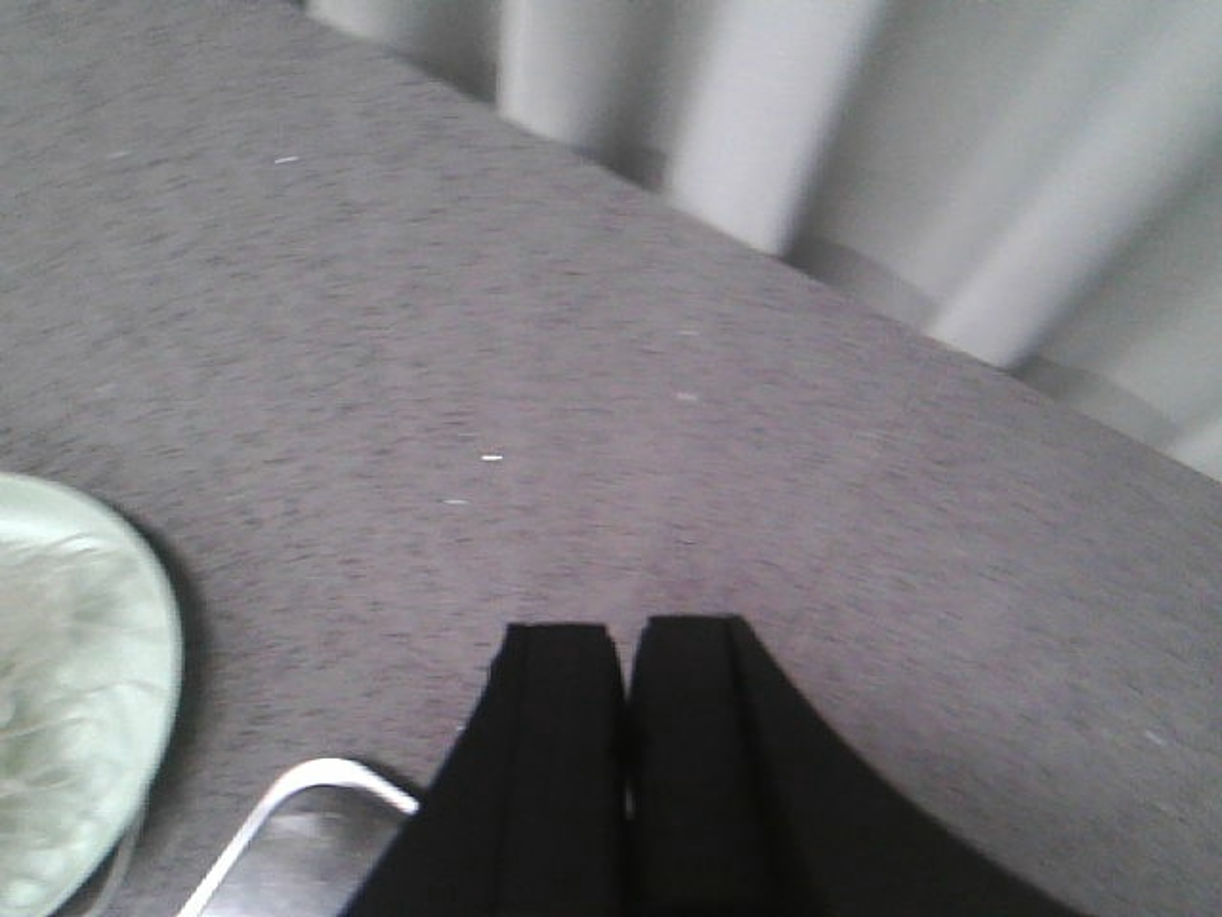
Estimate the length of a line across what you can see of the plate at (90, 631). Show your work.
Real size ≈ 13.5 cm
Opposite edges: (90, 499), (90, 874)
Apparent size = 874 − 499 = 375 px
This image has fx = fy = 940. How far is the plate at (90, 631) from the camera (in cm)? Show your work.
Depth = focal length × real size / apparent size = 940 × 13.5 / 375 = 33.8 cm
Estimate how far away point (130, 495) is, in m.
0.393
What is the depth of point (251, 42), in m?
0.522
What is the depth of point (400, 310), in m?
0.452
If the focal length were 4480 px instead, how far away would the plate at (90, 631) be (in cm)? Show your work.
Depth = focal length × real size / apparent size = 4480 × 13.5 / 375 = 161.3 cm
